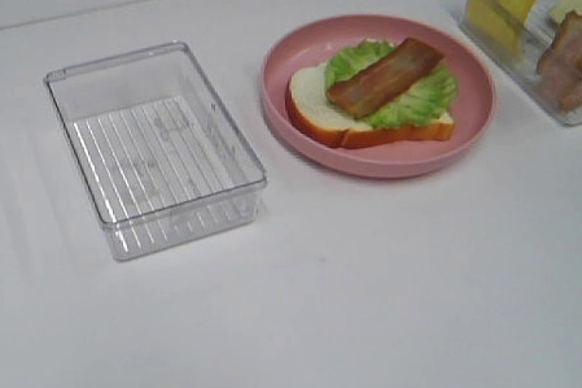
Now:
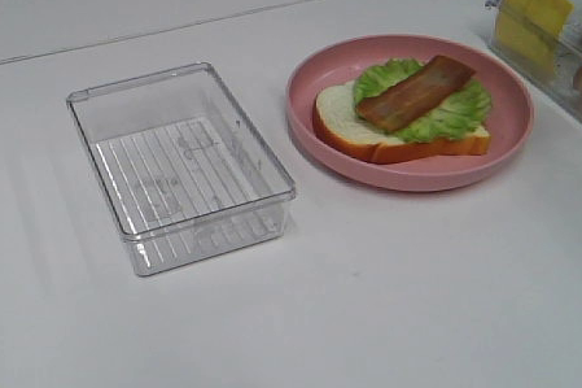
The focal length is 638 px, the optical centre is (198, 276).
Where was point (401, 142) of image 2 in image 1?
[369, 128]
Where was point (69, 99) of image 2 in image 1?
[46, 79]
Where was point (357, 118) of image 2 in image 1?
[327, 103]
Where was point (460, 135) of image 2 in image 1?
[426, 122]
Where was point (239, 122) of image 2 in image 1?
[214, 106]
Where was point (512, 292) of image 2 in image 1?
[467, 277]
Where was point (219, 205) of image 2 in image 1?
[195, 191]
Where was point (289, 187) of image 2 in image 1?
[262, 176]
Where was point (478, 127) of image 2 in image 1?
[443, 114]
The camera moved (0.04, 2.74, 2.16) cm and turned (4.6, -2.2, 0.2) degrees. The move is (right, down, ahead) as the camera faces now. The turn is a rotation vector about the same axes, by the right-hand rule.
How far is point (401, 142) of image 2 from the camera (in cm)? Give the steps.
Same point in image 1: (369, 128)
Lens distortion: small
Without the rotation = (369, 128) rotated by (-4.6, 2.2, -0.2) degrees = (392, 179)
Disparity in y = 179 − 142 = 37 px
Pixels from centre = 179 − 276 = -97 px
Depth = (focal length × move down − pixels from centre × move ahead) / disparity = (638 × 2.74 − (-97) × 2.16) / 37 = (1748.12 − (-209.52)) / 37 = 1957.64 / 37 = 52.9 cm
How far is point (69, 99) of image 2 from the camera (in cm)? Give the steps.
Same point in image 1: (46, 79)
Lens distortion: small
Without the rotation = (46, 79) rotated by (-4.6, 2.2, -0.2) degrees = (74, 136)
Disparity in y = 136 − 99 = 37 px
Pixels from centre = 136 − 276 = -140 px
Depth = (focal length × move down − pixels from centre × move ahead) / disparity = (638 × 2.74 − (-140) × 2.16) / 37 = (1748.12 − (-302.4)) / 37 = 2050.52 / 37 = 55.4 cm
